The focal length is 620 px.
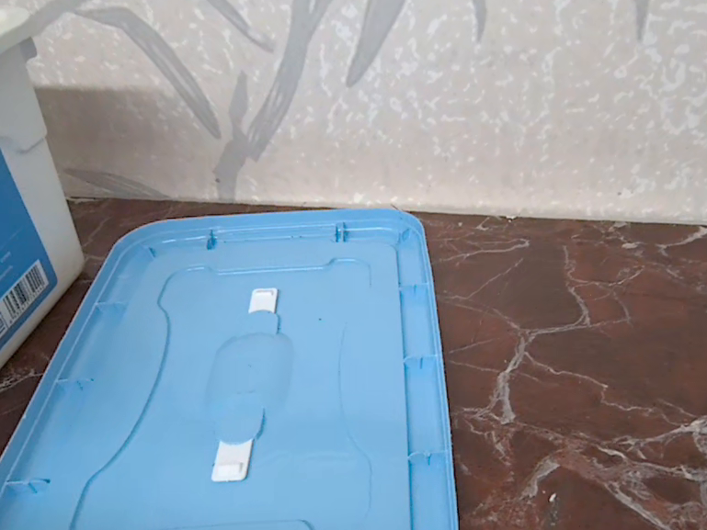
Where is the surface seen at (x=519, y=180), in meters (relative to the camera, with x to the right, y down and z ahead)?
(0.155, -0.070, 0.573)

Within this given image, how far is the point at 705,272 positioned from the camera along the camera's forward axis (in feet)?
1.496

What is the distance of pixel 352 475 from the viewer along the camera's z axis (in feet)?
1.101

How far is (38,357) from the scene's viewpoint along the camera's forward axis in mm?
452

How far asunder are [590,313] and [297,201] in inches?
12.35

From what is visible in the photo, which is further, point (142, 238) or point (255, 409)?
point (142, 238)

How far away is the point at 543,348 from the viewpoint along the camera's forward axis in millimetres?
409

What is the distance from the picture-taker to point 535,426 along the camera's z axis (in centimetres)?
35.5

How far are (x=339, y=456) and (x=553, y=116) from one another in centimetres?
34.4

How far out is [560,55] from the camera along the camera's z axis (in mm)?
514

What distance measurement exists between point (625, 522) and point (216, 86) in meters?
0.478

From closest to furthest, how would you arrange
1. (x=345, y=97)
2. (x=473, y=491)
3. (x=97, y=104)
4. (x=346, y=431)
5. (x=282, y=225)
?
(x=473, y=491)
(x=346, y=431)
(x=282, y=225)
(x=345, y=97)
(x=97, y=104)

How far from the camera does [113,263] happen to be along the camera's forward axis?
51.0 cm

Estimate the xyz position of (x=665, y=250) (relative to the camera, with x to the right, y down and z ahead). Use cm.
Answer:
(25.4, -1.1, 48.4)

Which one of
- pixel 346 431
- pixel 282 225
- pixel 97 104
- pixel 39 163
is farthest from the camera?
pixel 97 104

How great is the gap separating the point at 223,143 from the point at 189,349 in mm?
248

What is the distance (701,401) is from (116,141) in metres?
0.556

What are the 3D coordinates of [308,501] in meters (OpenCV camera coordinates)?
(-0.024, 0.120, 0.326)

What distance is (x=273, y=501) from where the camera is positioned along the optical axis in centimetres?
32.8

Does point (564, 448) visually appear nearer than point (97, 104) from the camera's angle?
Yes

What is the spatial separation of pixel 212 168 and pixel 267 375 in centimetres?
28.8

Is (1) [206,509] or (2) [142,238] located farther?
(2) [142,238]

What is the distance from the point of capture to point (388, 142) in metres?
0.584
